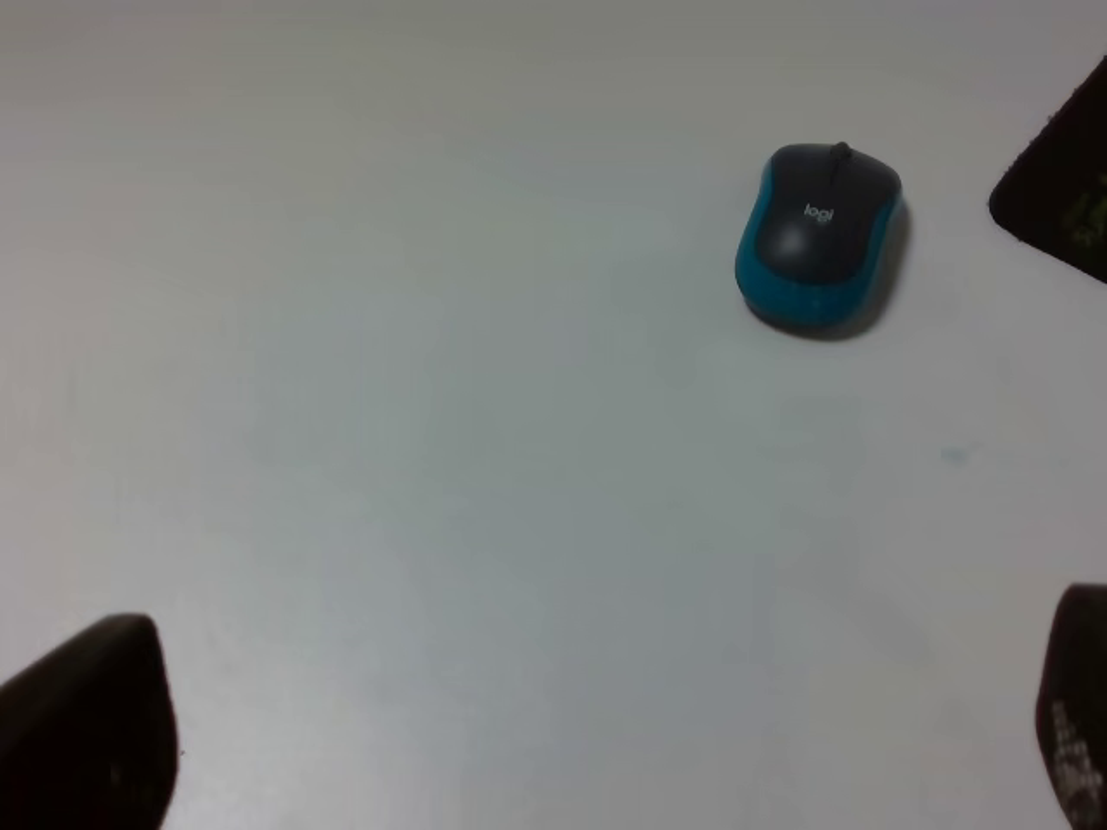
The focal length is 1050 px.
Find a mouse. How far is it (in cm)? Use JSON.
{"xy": [827, 203], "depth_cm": 41.2}
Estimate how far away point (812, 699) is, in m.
0.351
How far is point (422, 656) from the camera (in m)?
0.364
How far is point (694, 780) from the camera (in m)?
0.339
